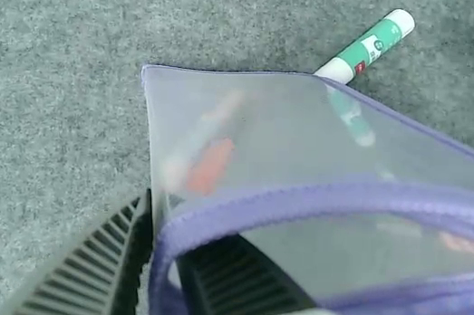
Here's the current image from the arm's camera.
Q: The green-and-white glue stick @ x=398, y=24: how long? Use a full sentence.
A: The physical length of the green-and-white glue stick @ x=398, y=24 comes to roughly 72mm.
